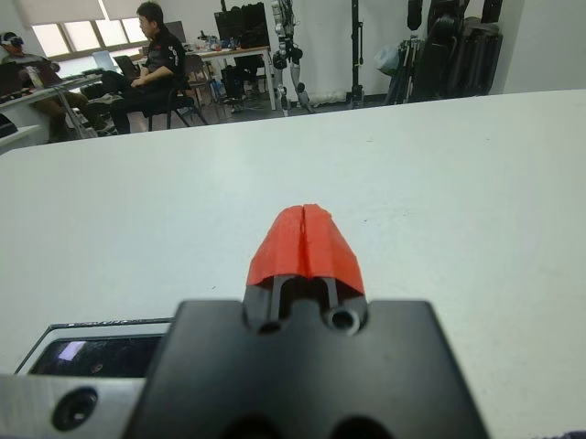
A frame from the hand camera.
Distance of pixel (91, 80) relative to pixel (509, 34)? Measure in cm. Reply in plain English.
Estimated: 348 cm.

Distance of pixel (568, 139) relative to pixel (325, 69)? Measure in cm. Reply in plain English.
Estimated: 294 cm.

Distance of pixel (187, 169) relative to pixel (13, 72)? Measure in cm. Reply in plain English.
Estimated: 293 cm.

Of pixel (509, 34) and pixel (13, 72), is the latter farther from the camera? Return a boolean.
true

Which has more distance from the camera: pixel (91, 80) or pixel (524, 24)? Reply in plain English.
The more distant is pixel (91, 80).

Say whether pixel (325, 69) sits closer to the lens than pixel (568, 139) does. Return a boolean.
false

Pixel (187, 169) is how far from the camera? Measure in cm. Reply in plain English.
Approximately 44 cm.

